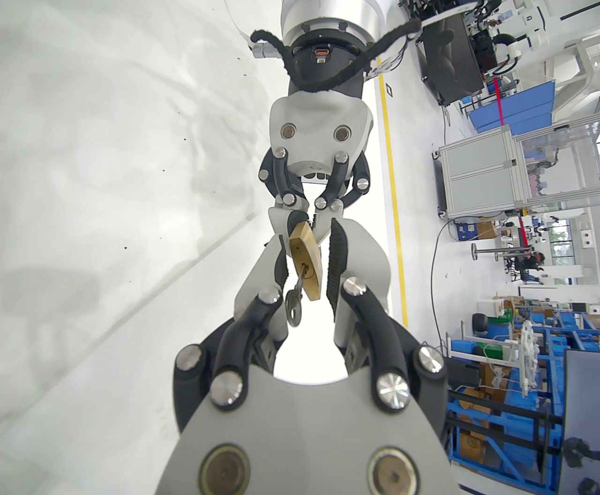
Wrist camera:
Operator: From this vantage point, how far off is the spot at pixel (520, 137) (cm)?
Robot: 223.6 centimeters
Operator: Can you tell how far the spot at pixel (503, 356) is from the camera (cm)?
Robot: 247.2 centimeters
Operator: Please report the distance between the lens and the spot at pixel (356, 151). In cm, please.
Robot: 15.4 centimeters
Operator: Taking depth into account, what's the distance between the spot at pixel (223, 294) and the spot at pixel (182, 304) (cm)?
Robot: 4.4 centimeters
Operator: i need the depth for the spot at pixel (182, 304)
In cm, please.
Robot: 22.1 centimeters
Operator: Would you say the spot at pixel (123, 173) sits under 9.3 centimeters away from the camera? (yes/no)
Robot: no
